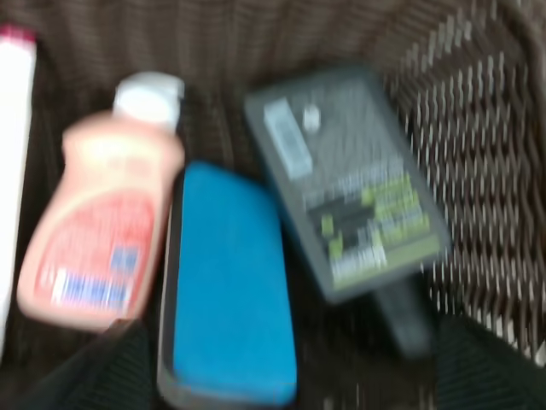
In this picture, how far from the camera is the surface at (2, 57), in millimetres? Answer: around 225 mm
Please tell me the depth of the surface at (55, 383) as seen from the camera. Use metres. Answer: around 0.090 m
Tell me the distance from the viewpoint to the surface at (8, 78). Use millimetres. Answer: around 226 mm
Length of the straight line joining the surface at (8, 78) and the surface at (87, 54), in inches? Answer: around 1.5 in
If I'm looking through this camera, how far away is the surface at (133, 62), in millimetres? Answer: around 260 mm
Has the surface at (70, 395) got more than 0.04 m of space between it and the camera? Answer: yes
